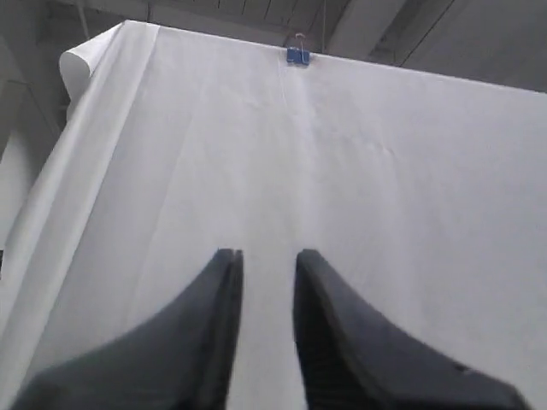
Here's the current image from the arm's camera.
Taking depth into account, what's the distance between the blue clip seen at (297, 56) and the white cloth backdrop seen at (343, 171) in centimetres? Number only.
20.7
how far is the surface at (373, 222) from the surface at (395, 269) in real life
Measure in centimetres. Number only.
6.7
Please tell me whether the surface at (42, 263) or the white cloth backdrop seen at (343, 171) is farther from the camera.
white cloth backdrop seen at (343, 171)
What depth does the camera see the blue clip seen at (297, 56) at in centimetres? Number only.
66.8
